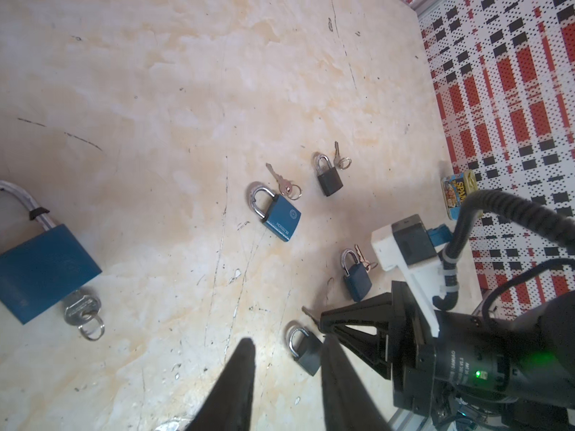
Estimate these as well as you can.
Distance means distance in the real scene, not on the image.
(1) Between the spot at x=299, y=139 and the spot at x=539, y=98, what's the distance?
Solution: 59 centimeters.
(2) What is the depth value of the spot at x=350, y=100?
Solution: 39 centimeters.
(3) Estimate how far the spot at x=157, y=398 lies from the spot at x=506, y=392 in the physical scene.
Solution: 27 centimeters.
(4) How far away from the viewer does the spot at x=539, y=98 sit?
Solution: 52 centimeters.
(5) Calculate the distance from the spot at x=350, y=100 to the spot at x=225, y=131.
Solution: 24 centimeters.
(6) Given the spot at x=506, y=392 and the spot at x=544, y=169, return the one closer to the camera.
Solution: The spot at x=506, y=392.
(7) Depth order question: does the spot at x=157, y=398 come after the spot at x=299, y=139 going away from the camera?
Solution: No.
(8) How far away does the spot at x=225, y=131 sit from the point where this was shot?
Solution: 25 centimeters.
